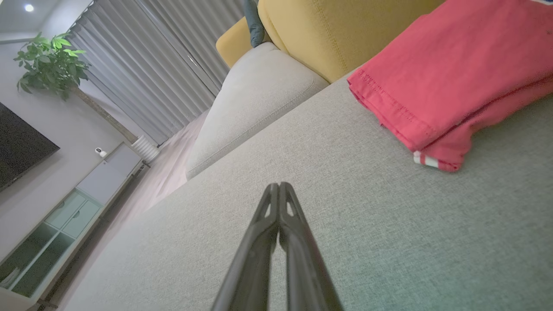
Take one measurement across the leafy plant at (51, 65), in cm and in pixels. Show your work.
Real size ≈ 72.0 cm
Edges: (49, 39), (54, 94)
Size in the image = √((54 − 49)² + (94 − 39)²) = 55 px
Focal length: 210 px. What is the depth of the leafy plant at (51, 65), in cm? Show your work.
Depth = focal length × real size / size in the image = 210 × 72.0 / 55 = 274.9 cm
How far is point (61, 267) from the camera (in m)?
1.687
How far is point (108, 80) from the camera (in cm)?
345.6
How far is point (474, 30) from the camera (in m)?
0.163
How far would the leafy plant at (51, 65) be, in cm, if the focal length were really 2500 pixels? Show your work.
Depth = focal length × real size / size in the image = 2500 × 72.0 / 55 = 3272.7 cm
